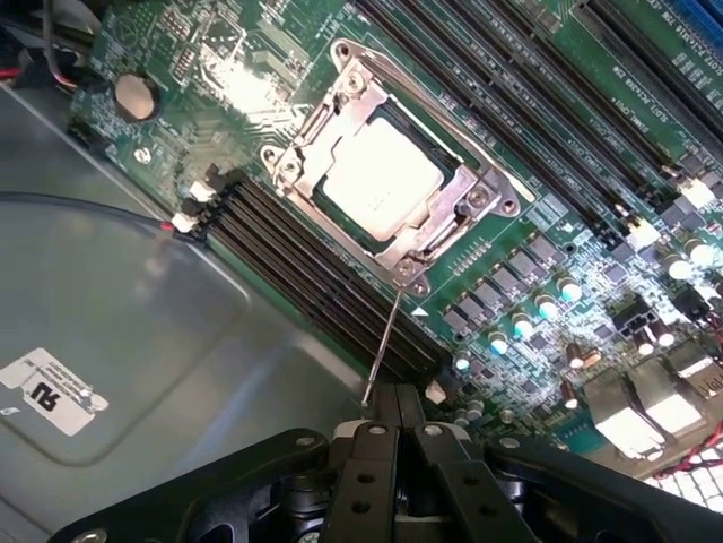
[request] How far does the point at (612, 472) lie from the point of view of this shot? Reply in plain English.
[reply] I'd say 3.5 inches.
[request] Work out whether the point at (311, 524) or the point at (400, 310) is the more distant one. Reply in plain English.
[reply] The point at (400, 310), it's more distant.
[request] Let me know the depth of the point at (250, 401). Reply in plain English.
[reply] I'd estimate 7.7 inches.
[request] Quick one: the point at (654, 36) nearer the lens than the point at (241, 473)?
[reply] no
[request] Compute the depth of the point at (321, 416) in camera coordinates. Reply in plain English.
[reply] About 8.6 inches.
